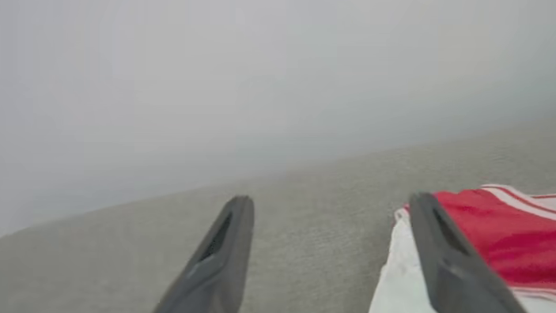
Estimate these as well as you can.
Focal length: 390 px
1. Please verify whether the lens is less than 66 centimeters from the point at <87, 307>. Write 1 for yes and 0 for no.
1
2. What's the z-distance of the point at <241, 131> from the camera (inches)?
16.5 inches
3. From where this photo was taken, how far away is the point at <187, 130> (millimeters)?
414 millimeters
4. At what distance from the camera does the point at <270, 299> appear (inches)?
9.3 inches
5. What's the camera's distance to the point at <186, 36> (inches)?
14.0 inches
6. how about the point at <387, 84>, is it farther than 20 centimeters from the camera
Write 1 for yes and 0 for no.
1
